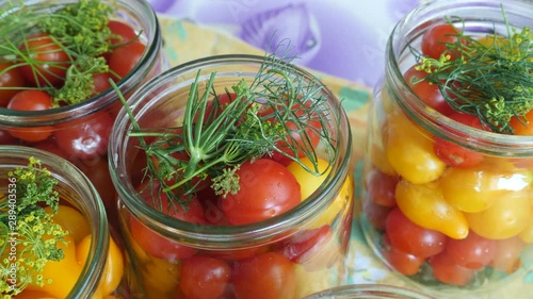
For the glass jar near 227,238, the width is 9.7 cm.
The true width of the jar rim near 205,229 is 8.0 cm.
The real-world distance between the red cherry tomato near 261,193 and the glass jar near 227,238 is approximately 2.1 cm.
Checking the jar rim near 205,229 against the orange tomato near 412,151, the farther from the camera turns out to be the orange tomato.
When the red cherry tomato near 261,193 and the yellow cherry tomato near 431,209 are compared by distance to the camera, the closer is the red cherry tomato.
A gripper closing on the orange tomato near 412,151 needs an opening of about 2.0 cm.
